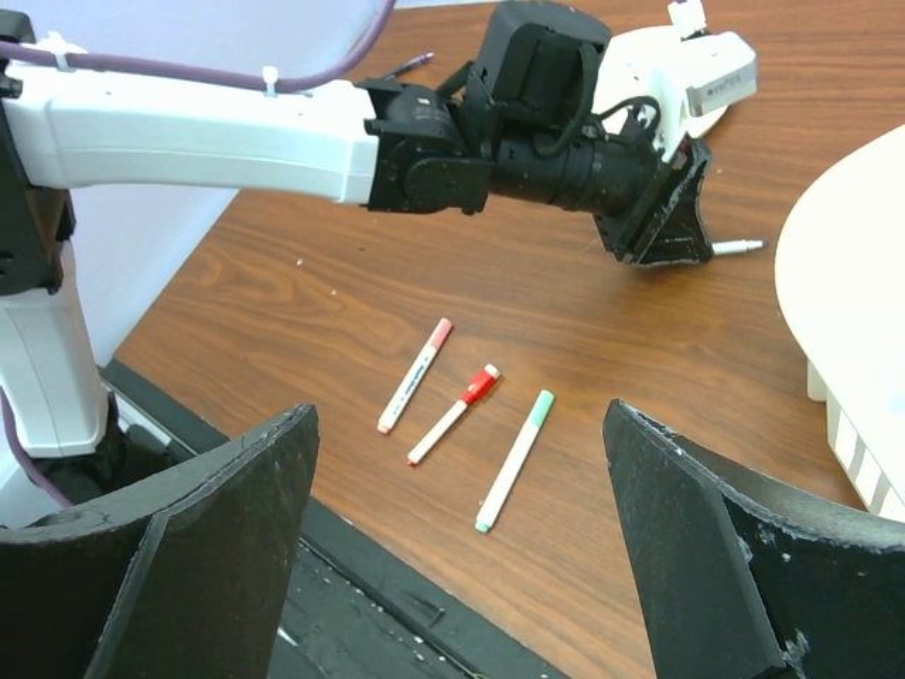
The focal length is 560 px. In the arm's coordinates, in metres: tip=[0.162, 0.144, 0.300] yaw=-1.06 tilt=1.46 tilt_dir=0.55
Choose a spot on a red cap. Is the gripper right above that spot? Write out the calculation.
Red cap: at (488, 375)
Spot straight below the gripper: (634, 591)
Error right in the picture ≈ -0.092 m
Error up in the picture ≈ 0.179 m
Picture right, in the arm's axes = (cos(yaw), sin(yaw)) = (cos(-1.06), sin(-1.06)) = (0.489, -0.872)
Picture up, in the arm's axes = (-sin(yaw), cos(yaw)) = (0.872, 0.489)
Move = error right × picture right + error up × picture up = -0.092 × (0.489, -0.872) + 0.179 × (0.872, 0.489) = (0.111, 0.168) m
Goal = tip + move = (0.162, 0.144) + (0.111, 0.168) = (0.273, 0.312) m
Length of the move = √(0.111² + 0.168²) = 0.201 m
Lined up (within 0.02 m)? 0.201 ≥ 0.02, so no
